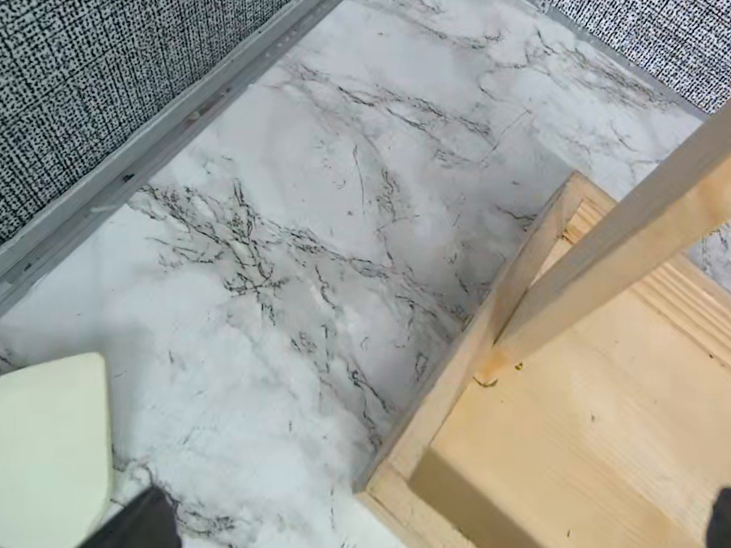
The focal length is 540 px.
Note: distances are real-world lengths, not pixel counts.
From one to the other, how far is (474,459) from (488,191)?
0.175 meters

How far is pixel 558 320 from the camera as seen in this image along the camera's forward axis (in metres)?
0.246

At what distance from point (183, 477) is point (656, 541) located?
27.3cm

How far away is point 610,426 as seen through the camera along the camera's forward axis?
1.132 ft

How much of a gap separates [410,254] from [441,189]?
5.6 cm

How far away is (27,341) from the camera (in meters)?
0.311

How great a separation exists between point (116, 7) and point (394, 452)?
0.296 meters

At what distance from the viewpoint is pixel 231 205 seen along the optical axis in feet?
1.180

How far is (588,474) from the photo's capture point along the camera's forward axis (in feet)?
1.093

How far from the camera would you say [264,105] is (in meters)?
0.388

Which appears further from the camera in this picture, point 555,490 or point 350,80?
point 350,80

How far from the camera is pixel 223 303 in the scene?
0.338 metres

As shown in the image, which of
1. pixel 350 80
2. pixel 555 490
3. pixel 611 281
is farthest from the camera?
pixel 350 80

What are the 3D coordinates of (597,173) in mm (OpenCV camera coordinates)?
(191, -77, 415)

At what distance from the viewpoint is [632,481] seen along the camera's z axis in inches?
13.22

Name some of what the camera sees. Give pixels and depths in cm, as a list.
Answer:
- wooden-handled spatula (24,443): 27.9 cm

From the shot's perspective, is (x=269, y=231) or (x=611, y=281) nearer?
(x=611, y=281)

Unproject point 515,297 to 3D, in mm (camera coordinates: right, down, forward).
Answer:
(90, 12, 313)
